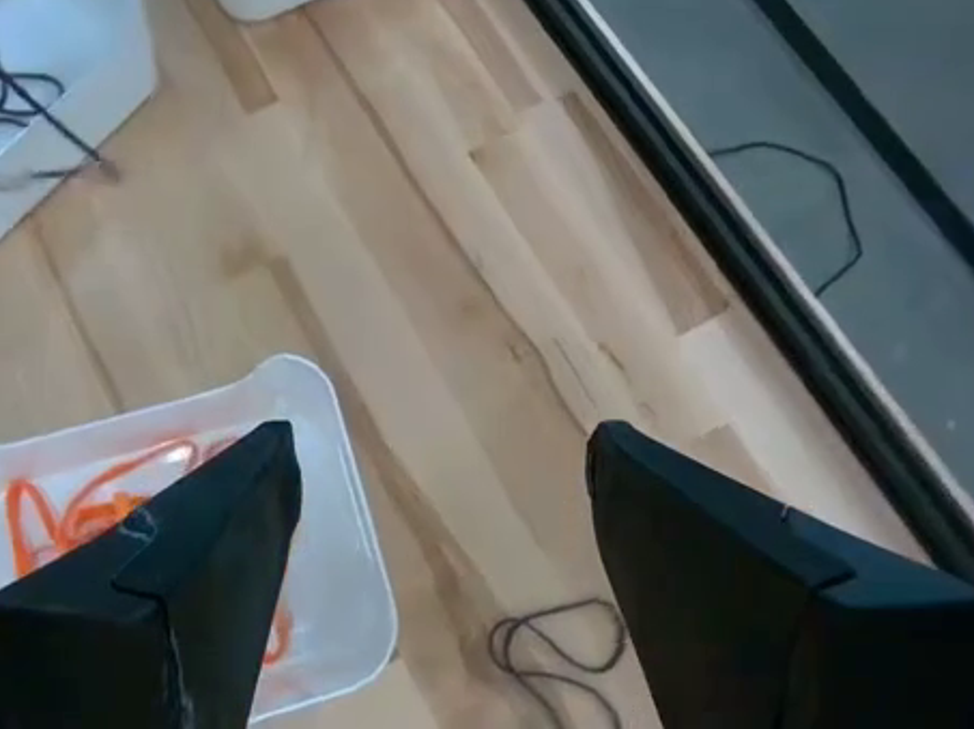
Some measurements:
required lateral move for the black frame rail near [923, 502]: right
estimated depth of the black frame rail near [923, 502] (millimeters): 369
